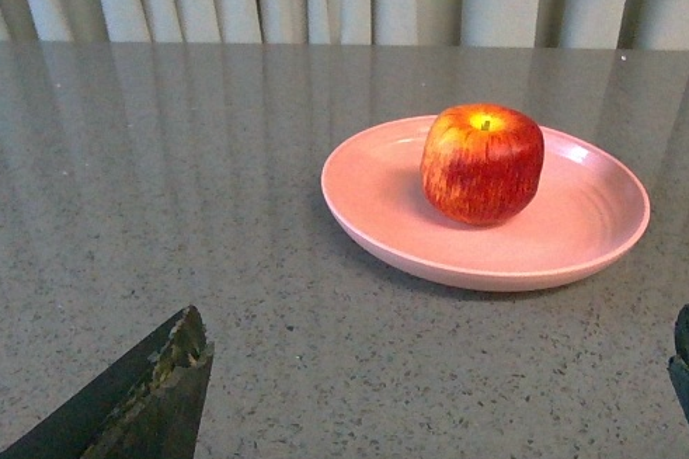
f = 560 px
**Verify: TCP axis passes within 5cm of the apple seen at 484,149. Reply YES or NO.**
NO

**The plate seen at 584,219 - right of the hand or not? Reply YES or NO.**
YES

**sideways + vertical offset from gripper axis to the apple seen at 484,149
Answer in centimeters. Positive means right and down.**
4.8, 5.9

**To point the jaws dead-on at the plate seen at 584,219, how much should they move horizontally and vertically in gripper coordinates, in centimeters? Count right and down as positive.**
11.7, 11.4

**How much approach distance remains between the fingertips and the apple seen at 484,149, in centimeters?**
19.5

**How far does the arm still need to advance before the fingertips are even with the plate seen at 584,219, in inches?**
8.3

